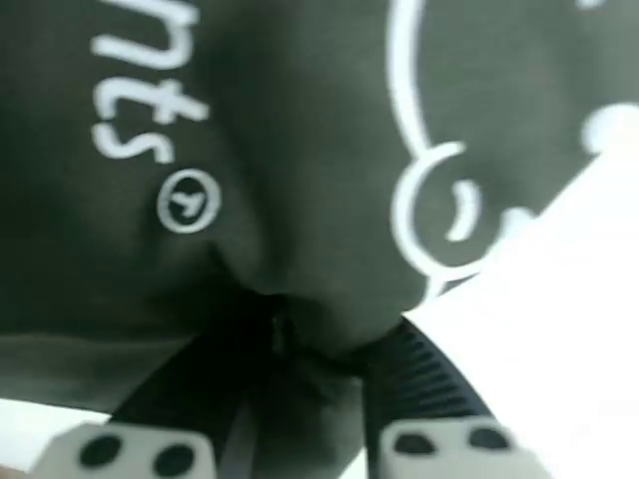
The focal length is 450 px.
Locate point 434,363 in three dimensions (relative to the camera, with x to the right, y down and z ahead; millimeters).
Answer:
(23, 28, 100)

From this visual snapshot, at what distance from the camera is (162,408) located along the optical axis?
0.085m

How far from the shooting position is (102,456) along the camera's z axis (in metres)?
0.071

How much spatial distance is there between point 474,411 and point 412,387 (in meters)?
0.013

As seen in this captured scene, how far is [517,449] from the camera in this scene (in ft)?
0.243

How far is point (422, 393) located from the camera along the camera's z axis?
91 millimetres

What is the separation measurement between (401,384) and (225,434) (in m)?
0.037

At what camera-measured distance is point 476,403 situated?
3.49 inches

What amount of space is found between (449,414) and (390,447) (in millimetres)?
17

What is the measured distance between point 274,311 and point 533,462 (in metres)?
0.070

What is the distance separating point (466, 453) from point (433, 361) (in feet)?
0.097

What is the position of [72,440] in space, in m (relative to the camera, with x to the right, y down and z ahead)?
(-0.041, 0.032, 0.072)

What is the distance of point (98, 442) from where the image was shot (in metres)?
0.073

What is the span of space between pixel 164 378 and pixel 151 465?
0.088 feet

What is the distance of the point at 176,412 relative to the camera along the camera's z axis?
84mm

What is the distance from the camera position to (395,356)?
103mm

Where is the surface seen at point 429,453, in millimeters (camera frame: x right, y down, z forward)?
(16, 35, 74)

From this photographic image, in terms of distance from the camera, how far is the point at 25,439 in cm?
15.2
